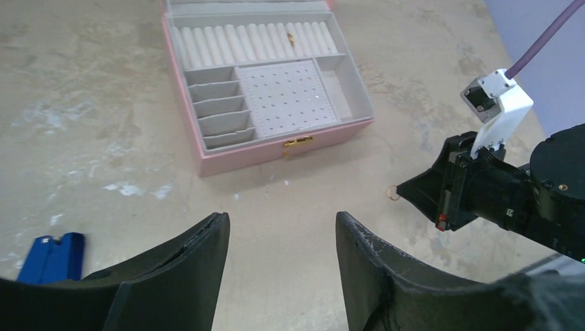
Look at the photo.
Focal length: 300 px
Input: What is the depth value of the surface at 59,169?
Output: Approximately 321 mm.
Input: What's the range from the camera to the surface at 394,92?
Output: The camera is 530 mm from the surface at 394,92.
Input: Is the surface at 64,237 in excess of 380 mm from the lens?
Output: no
Input: Which is nearer to the camera, would you say: the surface at 371,289 or the surface at 203,74?
Output: The surface at 371,289 is nearer.
Input: Nearer to camera: the surface at 548,97, or the surface at 501,234?
Output: The surface at 501,234 is in front.
Input: how far is the surface at 548,97 from the surface at 203,74 in real life
Output: About 737 mm, straight-line.
Input: What distance is there between the surface at 59,169 and the surface at 501,234?
Output: Roughly 668 mm in a straight line.
Input: distance from the surface at 394,92 to the surface at 64,237?
Output: Estimated: 512 mm.
